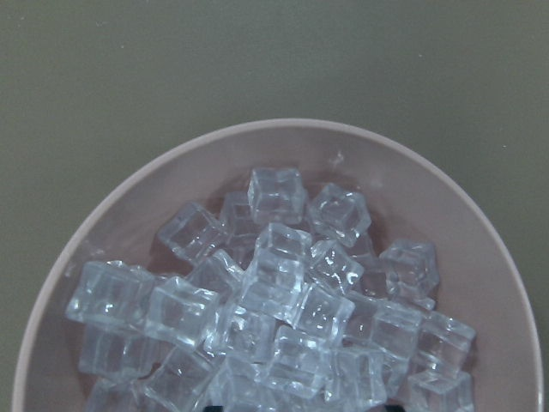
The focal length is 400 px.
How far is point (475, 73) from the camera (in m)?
0.308
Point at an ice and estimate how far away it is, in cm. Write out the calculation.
Pixel: (277, 193)
Endpoints: (248, 195), (306, 196)
Size in the image = √((306 - 248)² + (196 - 195)²) = 58 px
Real size ≈ 2.9 cm
Depth = focal length · real size / size in the image = 400 · 2.9 / 58 = 20.0 cm
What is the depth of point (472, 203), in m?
0.172
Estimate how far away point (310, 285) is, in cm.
18.5
